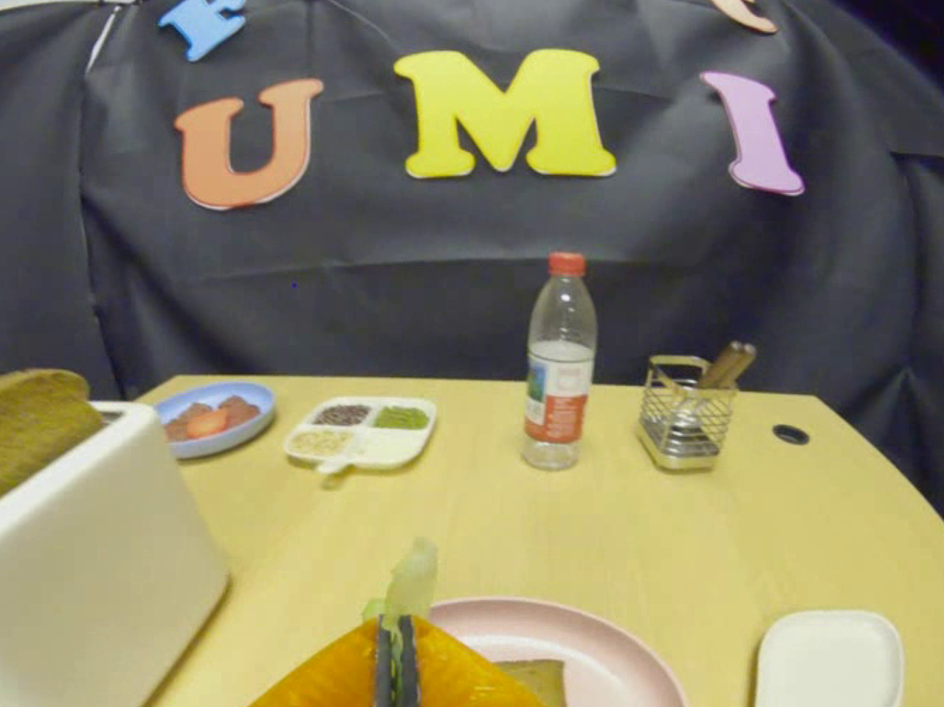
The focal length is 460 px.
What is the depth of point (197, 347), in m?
0.86
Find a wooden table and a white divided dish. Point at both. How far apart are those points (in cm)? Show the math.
Wooden table: pixel (599, 524), depth ≈ 35.2 cm
White divided dish: pixel (362, 431), depth ≈ 52.6 cm
Offset in the image plane ≈ 23.2 cm
Depth offset = 52.6 − 35.2 = 17.4 cm
Total distance = √(offset in the image plane² + depth offset²) = √(23.2² + 17.4²) = 29.0 cm
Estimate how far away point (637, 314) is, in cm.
70.4
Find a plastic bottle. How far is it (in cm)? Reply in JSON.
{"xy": [560, 364], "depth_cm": 39.3}
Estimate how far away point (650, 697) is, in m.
0.17
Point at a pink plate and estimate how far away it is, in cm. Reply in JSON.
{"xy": [613, 672], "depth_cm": 19.4}
